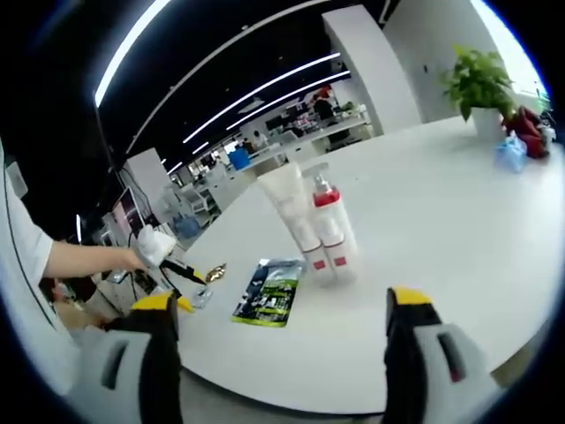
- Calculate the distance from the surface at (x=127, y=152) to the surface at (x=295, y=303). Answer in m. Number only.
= 5.05
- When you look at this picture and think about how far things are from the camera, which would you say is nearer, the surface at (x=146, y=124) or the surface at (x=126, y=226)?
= surface at (x=126, y=226)
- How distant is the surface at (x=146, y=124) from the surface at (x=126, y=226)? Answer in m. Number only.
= 3.57
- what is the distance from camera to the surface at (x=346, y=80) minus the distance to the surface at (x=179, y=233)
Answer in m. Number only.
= 1.07
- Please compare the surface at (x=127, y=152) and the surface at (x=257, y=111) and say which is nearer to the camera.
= surface at (x=127, y=152)
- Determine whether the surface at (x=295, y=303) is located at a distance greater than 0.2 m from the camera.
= Yes.
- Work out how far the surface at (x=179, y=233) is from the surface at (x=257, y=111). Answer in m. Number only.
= 4.07
